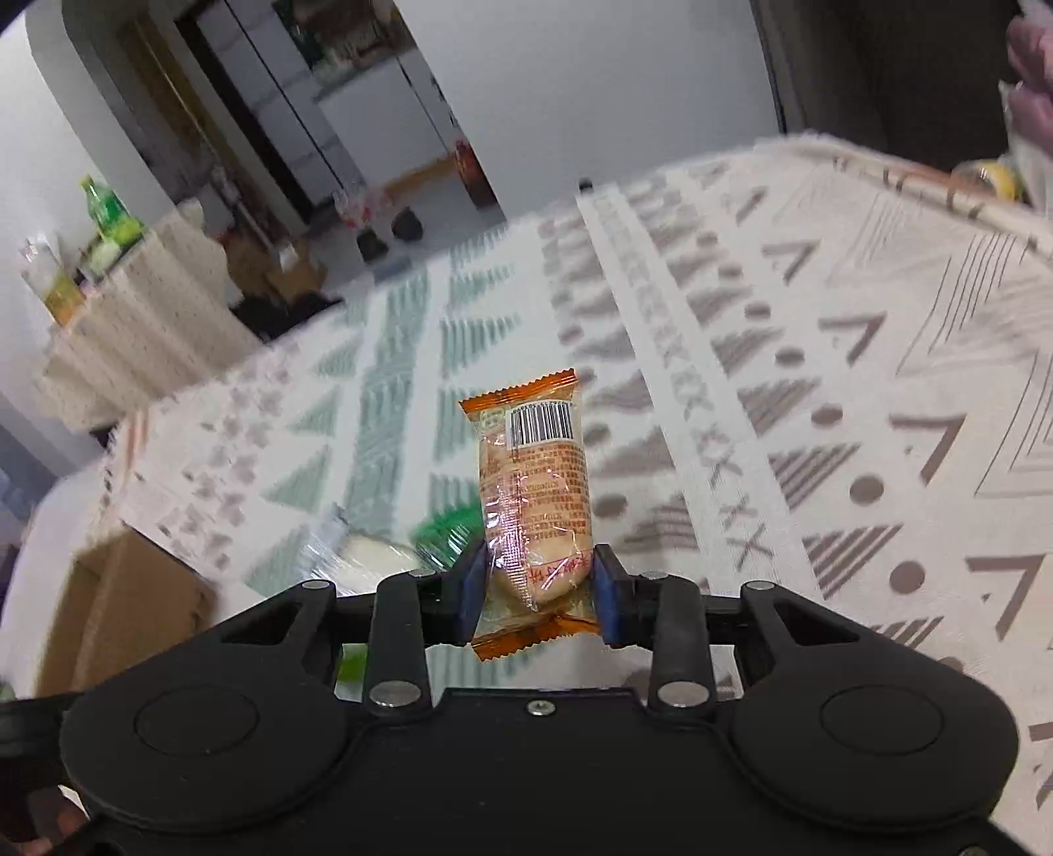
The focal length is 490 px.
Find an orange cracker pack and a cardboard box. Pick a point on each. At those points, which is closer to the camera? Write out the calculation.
Orange cracker pack: at (532, 455), depth ≈ 14.9 cm
Cardboard box: at (137, 608), depth ≈ 23.3 cm
Comparison: 14.9 < 23.3
Closer: orange cracker pack
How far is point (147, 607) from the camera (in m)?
0.24
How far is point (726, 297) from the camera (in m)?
0.29
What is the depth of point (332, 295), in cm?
180.9
